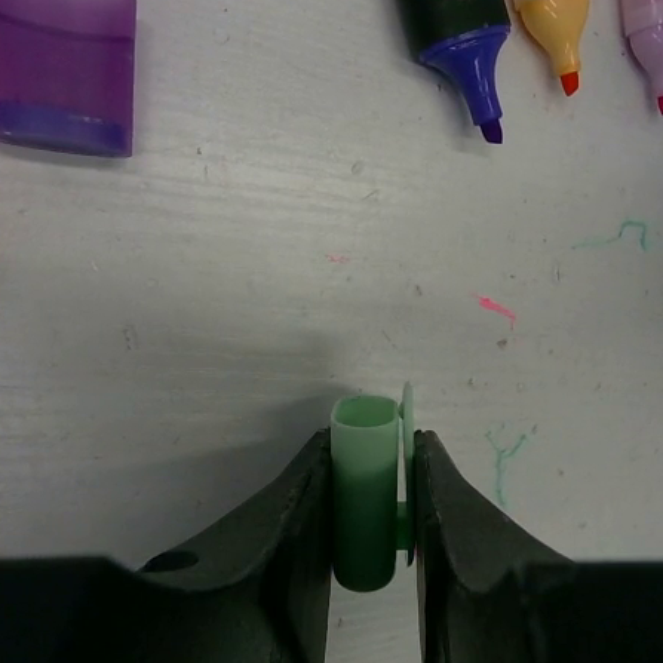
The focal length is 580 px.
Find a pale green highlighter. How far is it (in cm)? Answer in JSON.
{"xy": [373, 527], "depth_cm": 12.0}
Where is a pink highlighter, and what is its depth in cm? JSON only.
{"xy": [656, 15], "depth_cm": 17.4}
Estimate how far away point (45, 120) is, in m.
0.10
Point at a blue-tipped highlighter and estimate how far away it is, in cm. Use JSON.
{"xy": [456, 27], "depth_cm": 13.7}
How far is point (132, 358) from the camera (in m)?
0.13
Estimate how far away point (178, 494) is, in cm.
13.5
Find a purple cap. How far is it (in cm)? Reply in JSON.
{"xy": [54, 49], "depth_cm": 10.2}
